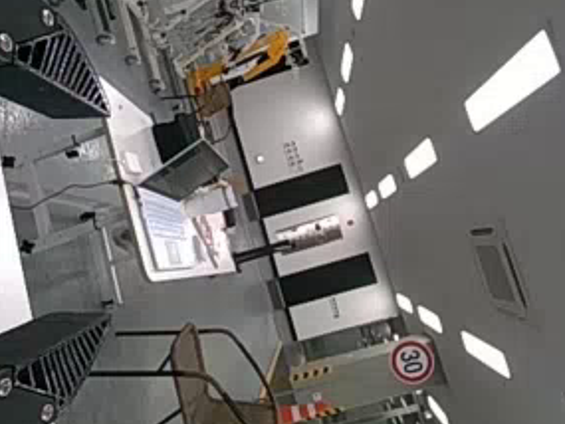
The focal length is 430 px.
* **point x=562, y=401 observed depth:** 364.6 cm
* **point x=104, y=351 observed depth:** 206.4 cm
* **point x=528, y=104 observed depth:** 291.9 cm
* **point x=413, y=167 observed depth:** 570.6 cm
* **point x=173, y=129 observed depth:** 151.1 cm
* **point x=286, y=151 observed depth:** 876.7 cm
